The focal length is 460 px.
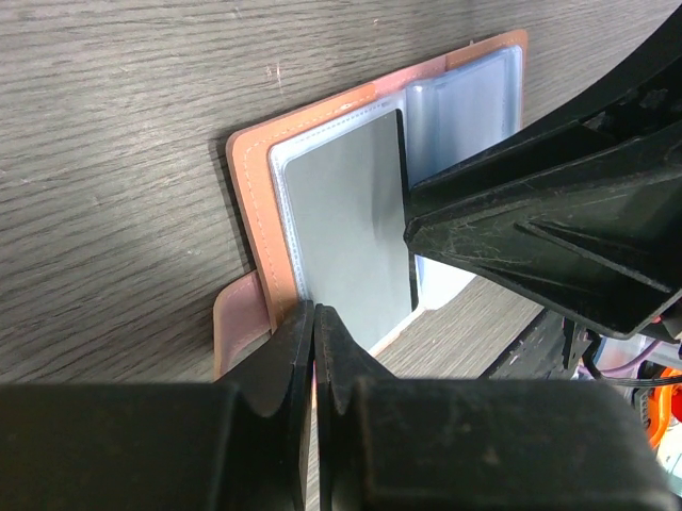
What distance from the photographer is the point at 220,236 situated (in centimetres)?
12.5

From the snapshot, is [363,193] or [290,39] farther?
[363,193]

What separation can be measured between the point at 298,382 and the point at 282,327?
0.03 meters

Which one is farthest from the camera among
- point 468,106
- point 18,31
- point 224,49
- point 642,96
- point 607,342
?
point 607,342

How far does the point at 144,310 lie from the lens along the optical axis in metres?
0.11

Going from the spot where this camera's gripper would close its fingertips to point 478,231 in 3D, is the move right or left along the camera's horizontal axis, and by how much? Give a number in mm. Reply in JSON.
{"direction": "right", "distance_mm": 54}

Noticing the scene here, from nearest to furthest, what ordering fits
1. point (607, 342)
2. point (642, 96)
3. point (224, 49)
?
point (224, 49) → point (642, 96) → point (607, 342)

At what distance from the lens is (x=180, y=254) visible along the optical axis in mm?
118

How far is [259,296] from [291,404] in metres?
0.06

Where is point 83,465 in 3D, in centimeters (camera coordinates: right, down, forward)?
(-1.7, 1.4, 3.0)

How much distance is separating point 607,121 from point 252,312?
12.8 centimetres

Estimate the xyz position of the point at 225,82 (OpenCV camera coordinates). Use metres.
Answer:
(-0.029, -0.044, 0.115)

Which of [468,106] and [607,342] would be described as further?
[607,342]

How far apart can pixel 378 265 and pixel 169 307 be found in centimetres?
7.9

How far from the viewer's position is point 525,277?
0.16 metres

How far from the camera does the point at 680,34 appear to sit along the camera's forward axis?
143 millimetres

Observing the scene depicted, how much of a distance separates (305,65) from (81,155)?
0.07 meters

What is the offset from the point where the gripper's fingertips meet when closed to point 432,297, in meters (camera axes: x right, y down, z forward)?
(0.050, 0.000, 0.054)

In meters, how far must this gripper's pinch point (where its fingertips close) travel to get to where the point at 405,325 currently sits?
0.06

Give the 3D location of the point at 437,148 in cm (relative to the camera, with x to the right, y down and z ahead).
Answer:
(3.7, -4.1, 17.8)

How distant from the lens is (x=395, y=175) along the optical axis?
164 millimetres

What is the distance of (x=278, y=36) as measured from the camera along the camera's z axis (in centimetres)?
12.3

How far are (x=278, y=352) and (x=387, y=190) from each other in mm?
83

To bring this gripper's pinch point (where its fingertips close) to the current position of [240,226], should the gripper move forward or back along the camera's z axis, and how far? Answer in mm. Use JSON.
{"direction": "back", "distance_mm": 20}

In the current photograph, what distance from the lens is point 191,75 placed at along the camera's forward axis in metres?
0.11

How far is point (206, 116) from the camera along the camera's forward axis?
11.3 centimetres
